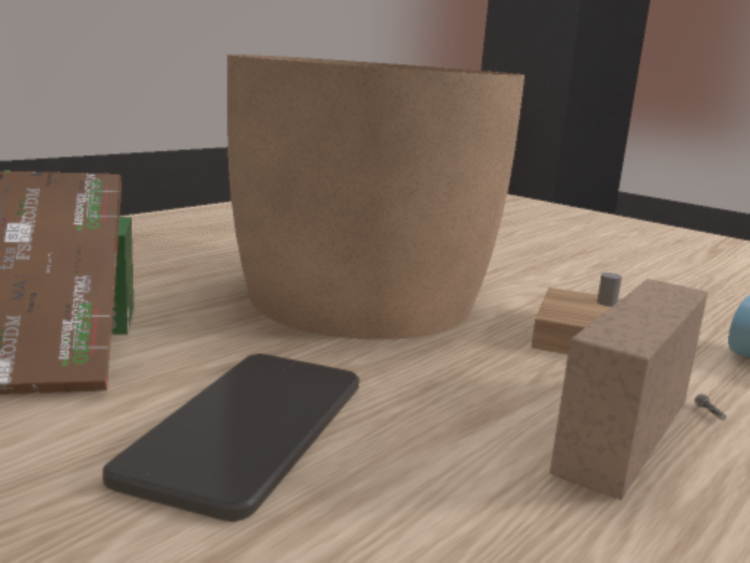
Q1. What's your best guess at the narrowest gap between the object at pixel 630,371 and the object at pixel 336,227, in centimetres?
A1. ~11.1 cm.

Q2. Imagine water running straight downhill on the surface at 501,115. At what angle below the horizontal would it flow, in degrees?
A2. ~89°.

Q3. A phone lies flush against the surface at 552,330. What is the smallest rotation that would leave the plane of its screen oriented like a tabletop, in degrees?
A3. ~89°.

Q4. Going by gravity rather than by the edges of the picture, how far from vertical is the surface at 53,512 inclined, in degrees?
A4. ~90°.

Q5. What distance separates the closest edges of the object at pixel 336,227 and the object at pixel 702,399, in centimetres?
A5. ~15.8 cm.

